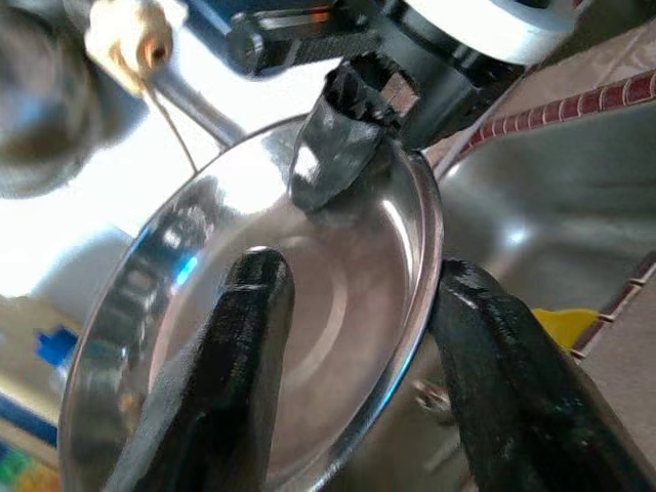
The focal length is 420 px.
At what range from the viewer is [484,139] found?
0.441 metres

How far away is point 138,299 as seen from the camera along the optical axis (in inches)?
8.47

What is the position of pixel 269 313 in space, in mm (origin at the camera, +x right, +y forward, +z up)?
(-11, 74, -12)

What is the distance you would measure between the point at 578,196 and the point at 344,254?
32.7 cm

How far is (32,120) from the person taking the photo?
0.384 m

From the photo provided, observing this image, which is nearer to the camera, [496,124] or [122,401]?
[122,401]

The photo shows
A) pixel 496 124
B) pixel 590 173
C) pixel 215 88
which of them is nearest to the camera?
pixel 590 173

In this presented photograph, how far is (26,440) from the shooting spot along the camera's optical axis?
35.7 centimetres

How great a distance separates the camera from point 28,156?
0.398 m

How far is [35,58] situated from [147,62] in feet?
0.375

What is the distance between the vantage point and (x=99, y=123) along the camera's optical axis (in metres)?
0.441

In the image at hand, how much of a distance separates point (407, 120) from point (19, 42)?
0.378 metres

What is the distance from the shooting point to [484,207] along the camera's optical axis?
0.478 m

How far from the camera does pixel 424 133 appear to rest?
0.135m

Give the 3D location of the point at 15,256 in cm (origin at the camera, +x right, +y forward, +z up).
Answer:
(-37.6, 49.7, -1.4)

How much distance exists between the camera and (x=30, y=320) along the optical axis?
0.440 metres

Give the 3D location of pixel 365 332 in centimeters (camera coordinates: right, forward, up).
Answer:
(1.2, 14.5, -3.1)

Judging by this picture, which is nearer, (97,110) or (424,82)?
(424,82)

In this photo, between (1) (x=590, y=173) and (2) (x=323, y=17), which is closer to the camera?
(2) (x=323, y=17)

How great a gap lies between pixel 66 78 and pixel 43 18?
50 mm

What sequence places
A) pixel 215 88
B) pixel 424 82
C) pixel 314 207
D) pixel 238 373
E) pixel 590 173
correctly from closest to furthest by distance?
pixel 238 373 < pixel 424 82 < pixel 314 207 < pixel 590 173 < pixel 215 88

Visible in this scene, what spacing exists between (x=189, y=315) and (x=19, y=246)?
41.3cm

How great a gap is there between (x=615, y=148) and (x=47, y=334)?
0.500 meters
